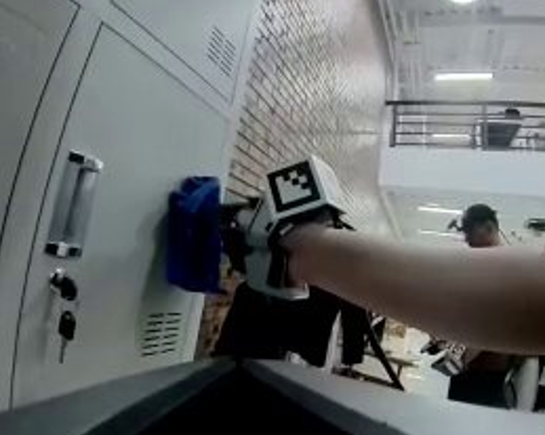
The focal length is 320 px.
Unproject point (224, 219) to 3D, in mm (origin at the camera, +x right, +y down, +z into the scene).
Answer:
(-62, 3, 401)

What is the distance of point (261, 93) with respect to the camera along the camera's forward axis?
1505 mm

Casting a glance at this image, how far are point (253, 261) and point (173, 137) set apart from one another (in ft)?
0.639

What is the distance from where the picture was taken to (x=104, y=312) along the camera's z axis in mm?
326

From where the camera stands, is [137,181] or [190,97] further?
[190,97]

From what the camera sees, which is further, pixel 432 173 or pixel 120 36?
pixel 432 173

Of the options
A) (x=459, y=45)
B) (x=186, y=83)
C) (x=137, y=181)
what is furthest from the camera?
(x=459, y=45)

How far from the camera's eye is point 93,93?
0.937 ft

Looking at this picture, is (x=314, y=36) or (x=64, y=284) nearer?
(x=64, y=284)

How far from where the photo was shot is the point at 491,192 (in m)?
3.984

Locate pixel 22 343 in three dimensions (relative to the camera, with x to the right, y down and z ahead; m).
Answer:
(-0.235, 0.124, 0.238)

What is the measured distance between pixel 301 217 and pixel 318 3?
7.916 feet

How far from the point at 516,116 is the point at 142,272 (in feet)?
18.030

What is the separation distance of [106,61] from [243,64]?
1.008ft

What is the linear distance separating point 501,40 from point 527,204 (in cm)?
249.7

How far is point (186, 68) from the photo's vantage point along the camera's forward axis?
0.408m

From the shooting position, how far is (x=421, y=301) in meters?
0.306

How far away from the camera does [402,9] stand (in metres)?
4.159

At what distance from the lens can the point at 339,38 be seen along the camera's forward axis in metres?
2.621

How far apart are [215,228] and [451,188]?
15.176 ft

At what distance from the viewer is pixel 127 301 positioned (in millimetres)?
357

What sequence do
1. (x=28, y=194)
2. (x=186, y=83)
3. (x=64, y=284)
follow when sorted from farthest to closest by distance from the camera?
(x=186, y=83) → (x=64, y=284) → (x=28, y=194)

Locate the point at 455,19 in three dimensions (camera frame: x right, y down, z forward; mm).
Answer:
(2809, -2918, 4019)
